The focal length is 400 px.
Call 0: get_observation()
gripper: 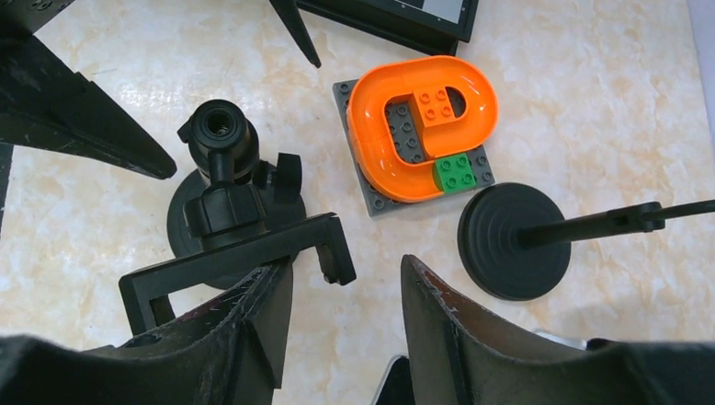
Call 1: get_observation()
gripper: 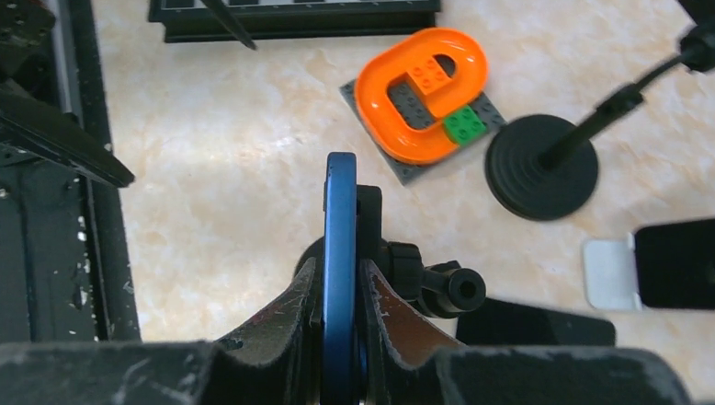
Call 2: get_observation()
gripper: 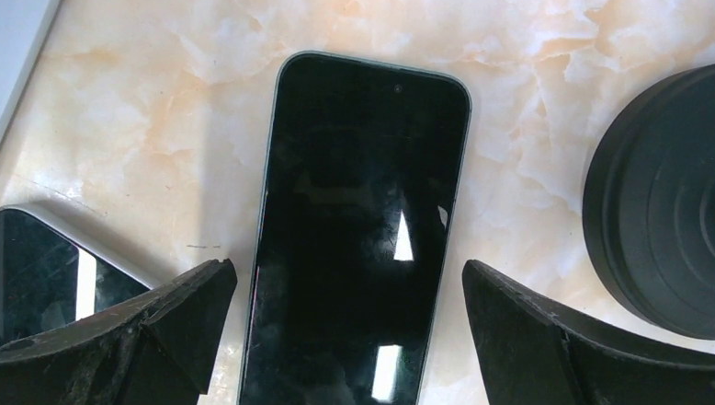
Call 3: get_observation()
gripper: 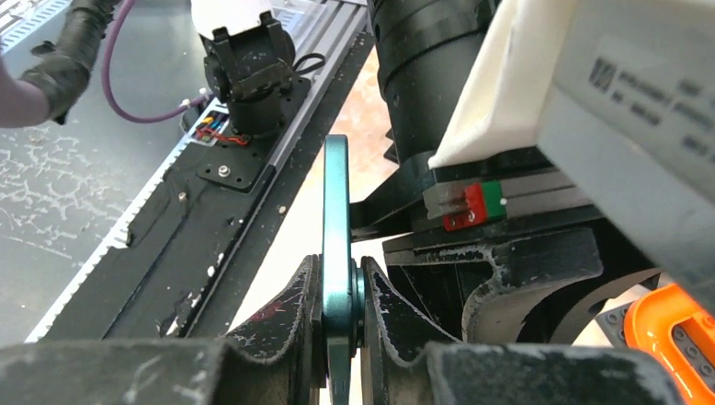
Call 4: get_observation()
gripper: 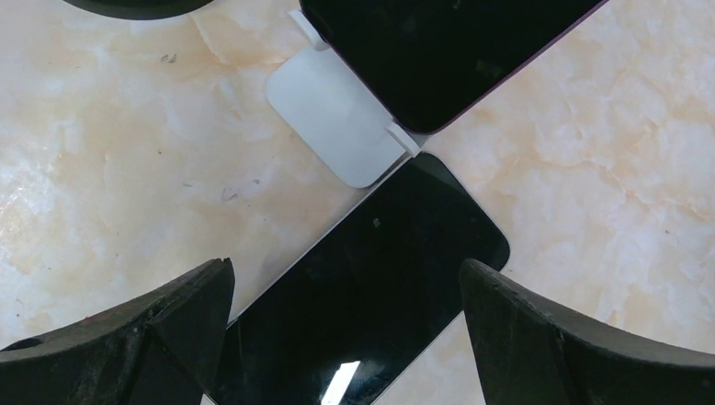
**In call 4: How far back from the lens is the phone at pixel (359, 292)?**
The phone at pixel (359, 292) sits about 0.179 m away.

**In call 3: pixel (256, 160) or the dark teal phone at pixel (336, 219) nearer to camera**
The dark teal phone at pixel (336, 219).

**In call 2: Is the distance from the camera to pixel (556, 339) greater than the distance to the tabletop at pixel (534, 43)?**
Nope

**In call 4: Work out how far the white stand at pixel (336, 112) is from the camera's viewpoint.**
0.182 m.

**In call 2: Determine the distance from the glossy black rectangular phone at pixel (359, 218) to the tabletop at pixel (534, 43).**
Just about 0.098 m.

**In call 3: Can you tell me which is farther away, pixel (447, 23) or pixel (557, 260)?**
That would be pixel (447, 23).

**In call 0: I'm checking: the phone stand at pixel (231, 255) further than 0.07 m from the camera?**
Yep

